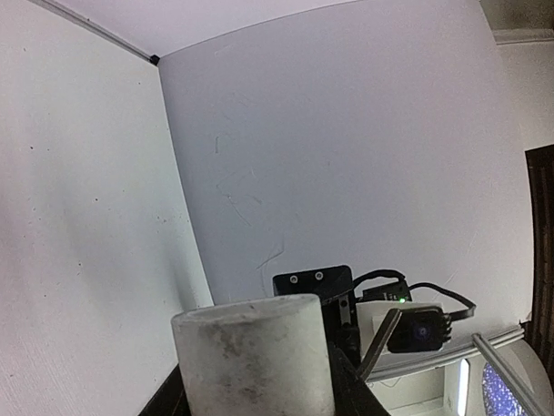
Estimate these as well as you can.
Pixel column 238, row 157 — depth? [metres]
About 0.796 metres from the camera.
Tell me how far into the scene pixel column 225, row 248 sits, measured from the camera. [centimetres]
82.9 centimetres.
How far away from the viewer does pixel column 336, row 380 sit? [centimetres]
I'd estimate 7.4 centimetres.
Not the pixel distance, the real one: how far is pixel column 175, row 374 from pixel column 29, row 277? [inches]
roughly 13.9 inches
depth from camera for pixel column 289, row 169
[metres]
About 0.783 metres from the camera.
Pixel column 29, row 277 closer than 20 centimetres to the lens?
no
